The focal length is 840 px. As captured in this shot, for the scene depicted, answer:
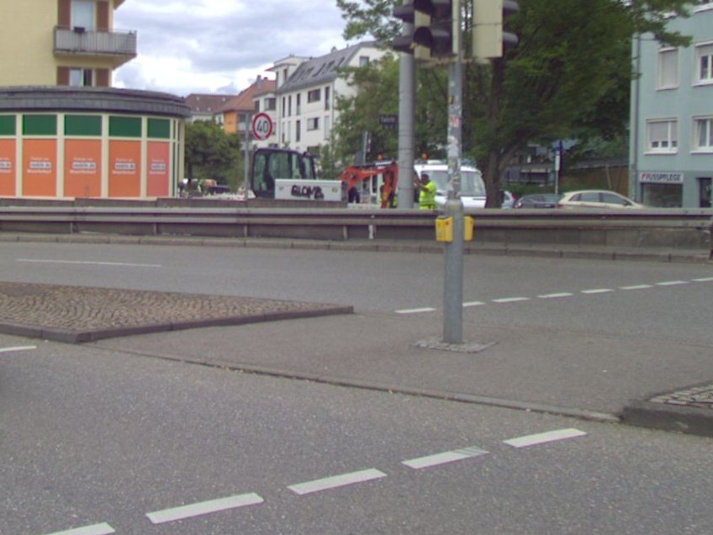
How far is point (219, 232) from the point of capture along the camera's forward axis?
17267 mm

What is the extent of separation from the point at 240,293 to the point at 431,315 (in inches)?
104

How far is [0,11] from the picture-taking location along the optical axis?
3261cm

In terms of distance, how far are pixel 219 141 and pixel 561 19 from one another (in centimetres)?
2802

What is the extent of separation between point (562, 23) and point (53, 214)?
442 inches

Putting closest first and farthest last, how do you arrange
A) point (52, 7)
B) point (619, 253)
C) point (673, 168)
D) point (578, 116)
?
point (619, 253)
point (578, 116)
point (52, 7)
point (673, 168)

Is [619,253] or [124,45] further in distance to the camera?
[124,45]

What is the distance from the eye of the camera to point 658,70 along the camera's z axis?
4216 cm

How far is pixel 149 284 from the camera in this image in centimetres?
1116

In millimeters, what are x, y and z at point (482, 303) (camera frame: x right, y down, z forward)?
(1373, 379, 10072)

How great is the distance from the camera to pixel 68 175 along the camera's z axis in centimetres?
2071

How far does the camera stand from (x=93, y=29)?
34473 mm

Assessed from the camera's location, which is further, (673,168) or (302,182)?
(673,168)

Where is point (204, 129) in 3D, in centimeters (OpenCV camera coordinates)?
(-750, -663, 4069)

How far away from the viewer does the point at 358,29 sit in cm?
1834

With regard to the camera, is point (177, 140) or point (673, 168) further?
point (673, 168)

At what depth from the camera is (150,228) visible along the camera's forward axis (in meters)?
17.7

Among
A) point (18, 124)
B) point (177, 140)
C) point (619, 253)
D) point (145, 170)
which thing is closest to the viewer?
point (619, 253)

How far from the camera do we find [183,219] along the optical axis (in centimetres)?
1728

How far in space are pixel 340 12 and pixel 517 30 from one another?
12.4 m

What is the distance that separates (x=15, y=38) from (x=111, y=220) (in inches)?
772

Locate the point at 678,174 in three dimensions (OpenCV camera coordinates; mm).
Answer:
(14439, -4267, 41514)

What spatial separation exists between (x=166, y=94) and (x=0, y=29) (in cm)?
1487
